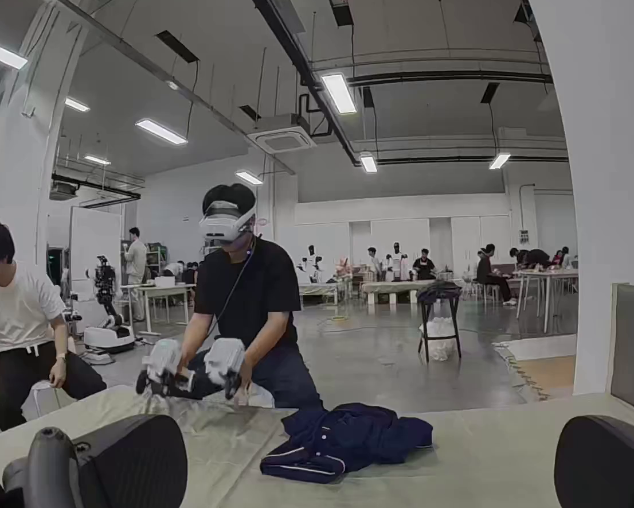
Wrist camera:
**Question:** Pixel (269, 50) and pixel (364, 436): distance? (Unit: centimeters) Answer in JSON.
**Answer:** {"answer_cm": 701.8}

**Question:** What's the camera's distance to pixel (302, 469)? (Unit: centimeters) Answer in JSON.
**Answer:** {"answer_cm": 63.7}

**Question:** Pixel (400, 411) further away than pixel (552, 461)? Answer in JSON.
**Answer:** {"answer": true}

